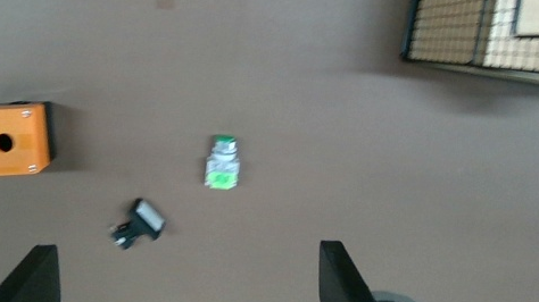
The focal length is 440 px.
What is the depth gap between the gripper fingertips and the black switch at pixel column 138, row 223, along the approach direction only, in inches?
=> 14.6
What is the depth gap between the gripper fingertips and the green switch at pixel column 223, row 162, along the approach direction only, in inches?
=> 15.0
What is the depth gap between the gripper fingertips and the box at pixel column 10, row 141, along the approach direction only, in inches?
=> 13.3
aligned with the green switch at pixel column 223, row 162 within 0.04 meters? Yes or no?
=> No.
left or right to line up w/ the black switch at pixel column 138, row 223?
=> left
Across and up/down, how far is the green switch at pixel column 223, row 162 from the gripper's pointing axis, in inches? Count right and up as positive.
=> [0.6, -2.6]
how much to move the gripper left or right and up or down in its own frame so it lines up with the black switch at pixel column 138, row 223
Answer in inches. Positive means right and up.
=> [-3.6, -5.5]
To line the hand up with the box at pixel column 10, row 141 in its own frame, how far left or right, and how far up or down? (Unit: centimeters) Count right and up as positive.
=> [-23.0, -3.1]
